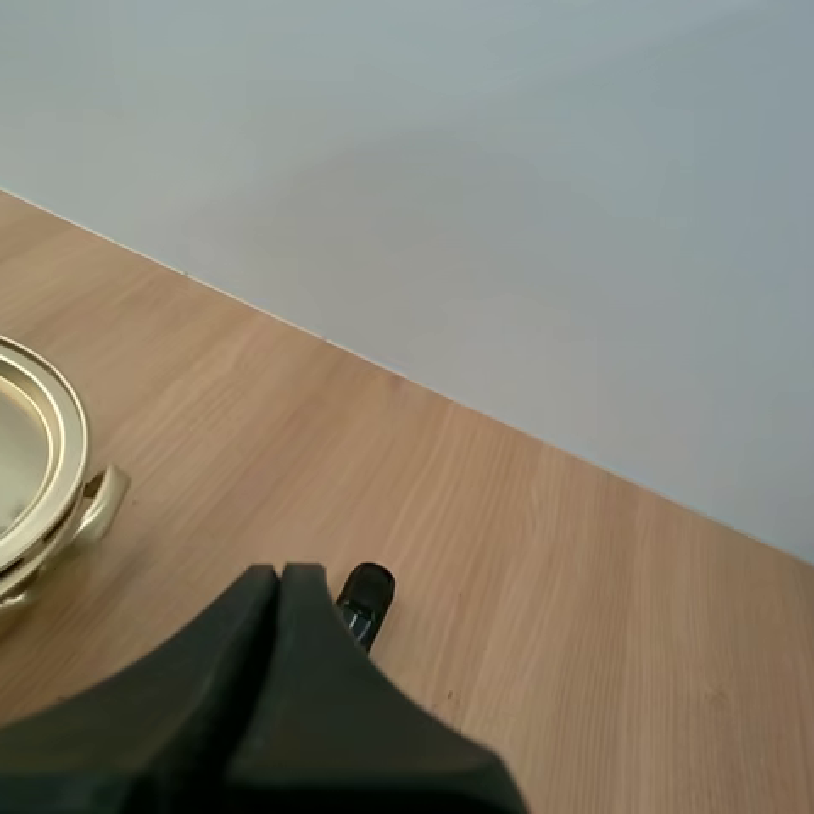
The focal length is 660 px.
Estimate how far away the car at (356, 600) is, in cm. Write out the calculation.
Actual size ≈ 2.7 cm
Edges: (340, 593), (386, 614)
Apparent size = sqrt((386 - 340)^2 + (614 - 593)^2) = 51 px
Depth = focal length * actual size / apparent size = 660 * 2.7 / 51 = 34.9 cm
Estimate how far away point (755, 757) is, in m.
0.370
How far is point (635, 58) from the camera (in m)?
0.372
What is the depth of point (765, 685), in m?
0.410
